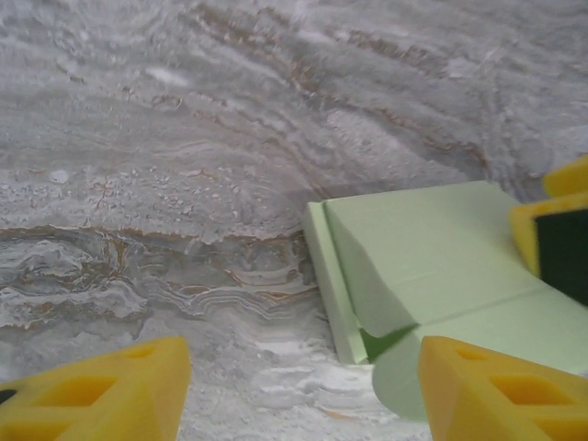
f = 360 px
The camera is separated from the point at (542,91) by 0.435 m.
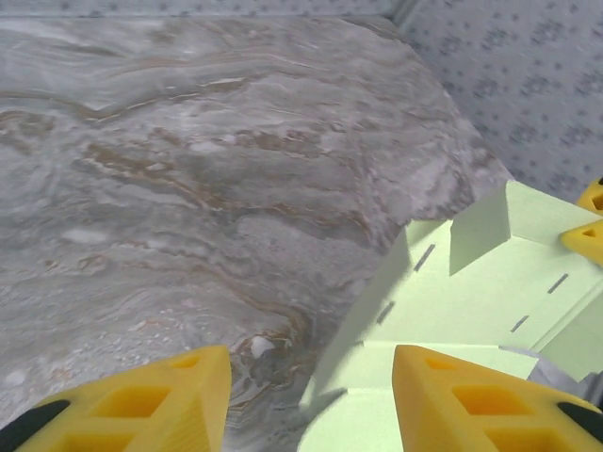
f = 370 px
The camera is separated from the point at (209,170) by 0.398 m.
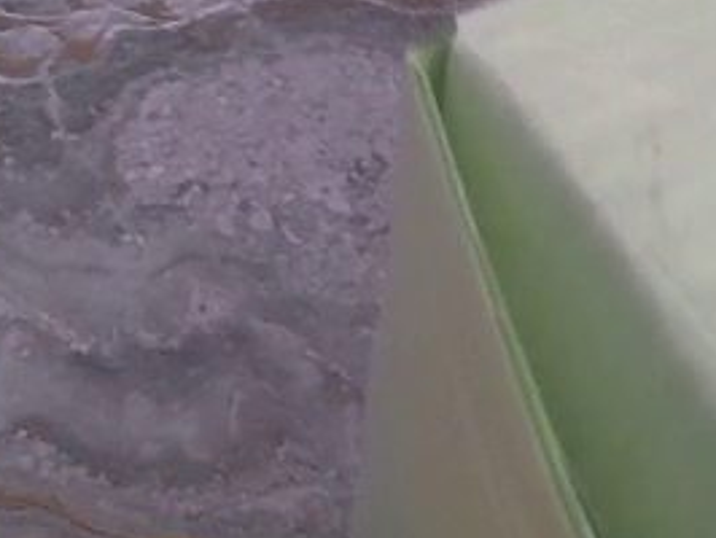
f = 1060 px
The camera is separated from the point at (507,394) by 0.063 m.
